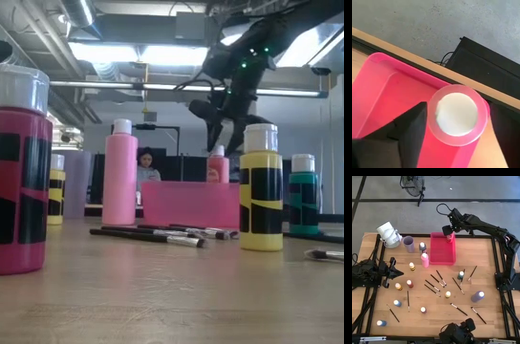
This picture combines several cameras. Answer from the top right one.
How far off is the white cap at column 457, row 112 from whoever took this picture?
4.1 inches

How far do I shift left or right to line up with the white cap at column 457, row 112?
0.1 inches left

